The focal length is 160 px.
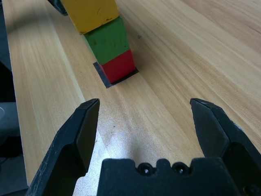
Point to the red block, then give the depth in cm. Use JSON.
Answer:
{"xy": [118, 67], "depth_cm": 19.5}

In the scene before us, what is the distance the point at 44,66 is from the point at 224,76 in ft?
0.85

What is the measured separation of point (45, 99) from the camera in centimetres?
22.0

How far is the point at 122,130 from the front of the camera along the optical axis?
17.8 centimetres

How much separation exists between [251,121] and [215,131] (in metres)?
0.10

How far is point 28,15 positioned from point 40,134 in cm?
29.2

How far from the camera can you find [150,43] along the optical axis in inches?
9.35

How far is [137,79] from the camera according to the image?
0.686 ft

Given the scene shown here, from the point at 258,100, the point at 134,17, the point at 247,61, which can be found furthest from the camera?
the point at 134,17

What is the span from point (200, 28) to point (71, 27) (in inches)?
8.68

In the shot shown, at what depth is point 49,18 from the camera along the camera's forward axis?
324 millimetres

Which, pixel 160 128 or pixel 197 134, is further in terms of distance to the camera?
pixel 160 128

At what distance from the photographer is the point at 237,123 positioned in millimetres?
158

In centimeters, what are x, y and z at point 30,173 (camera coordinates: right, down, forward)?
(-10.6, 8.2, 17.2)

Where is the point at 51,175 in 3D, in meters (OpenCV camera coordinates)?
(-0.032, 0.032, 0.066)

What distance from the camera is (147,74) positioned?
210 mm

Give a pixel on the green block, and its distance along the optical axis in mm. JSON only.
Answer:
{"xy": [108, 39], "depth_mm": 158}

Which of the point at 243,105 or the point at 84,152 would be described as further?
the point at 243,105

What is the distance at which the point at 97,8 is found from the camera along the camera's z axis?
0.13 metres
